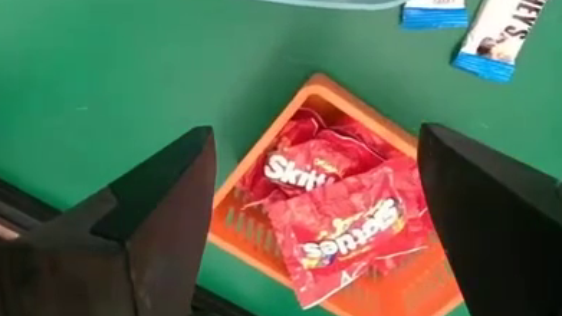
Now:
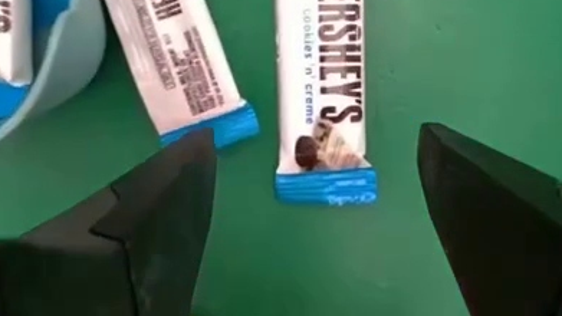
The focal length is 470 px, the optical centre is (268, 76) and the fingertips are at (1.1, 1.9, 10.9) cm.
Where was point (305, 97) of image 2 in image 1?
[501, 16]
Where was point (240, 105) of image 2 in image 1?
[461, 7]
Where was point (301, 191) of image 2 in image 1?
[467, 64]
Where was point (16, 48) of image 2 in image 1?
out of view
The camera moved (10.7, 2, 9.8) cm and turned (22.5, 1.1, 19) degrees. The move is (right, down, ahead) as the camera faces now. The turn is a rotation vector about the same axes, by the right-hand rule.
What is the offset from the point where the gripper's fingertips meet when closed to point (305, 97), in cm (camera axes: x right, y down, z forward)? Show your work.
In image 1: (501, 16)
Lens distortion: small
With the camera's turn undone = (501, 16) rotated by (-22.5, -1.1, -19) degrees = (488, 128)
Disparity in x = 488 - 305 = 183 px
Pixels from centre = 488 - 268 = 220 px
Depth = (focal length * move right - pixels from centre * move ahead) / disparity = (470 * 10.7 - 220 * 9.8) / 183 = (5029 - 2156) / 183 = 2873 / 183 = 15.7 cm
Right of the camera = (x - centre x) * depth / focal length = (305 - 268) * 15.7 / 470 = 1.2 cm
Down from the camera = (y - centre y) * depth / focal length = (97 - 76) * 15.7 / 470 = 0.7 cm
Offset = (right, down, depth) - fingertips = (1.2, 0.7, 15.7) - (1.1, 1.9, 10.9) = (0.1, -1.2, 4.8) cm
Is that point where the fingertips would close? no
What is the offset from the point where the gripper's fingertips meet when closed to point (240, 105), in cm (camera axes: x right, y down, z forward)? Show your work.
In image 1: (461, 7)
Lens distortion: small
With the camera's turn undone = (461, 7) rotated by (-22.5, -1.1, -19) degrees = (447, 133)
Disparity in x = 447 - 240 = 207 px
Pixels from centre = 447 - 268 = 179 px
Depth = (focal length * move right - pixels from centre * move ahead) / disparity = (470 * 10.7 - 179 * 9.8) / 207 = (5029 - 1754.2) / 207 = 3274.8 / 207 = 15.8 cm
Right of the camera = (x - centre x) * depth / focal length = (240 - 268) * 15.8 / 470 = -0.9 cm
Down from the camera = (y - centre y) * depth / focal length = (105 - 76) * 15.8 / 470 = 1.0 cm
Offset = (right, down, depth) - fingertips = (-0.9, 1.0, 15.8) - (1.1, 1.9, 10.9) = (-2.0, -0.9, 4.9) cm
Is that point where the fingertips would close? no
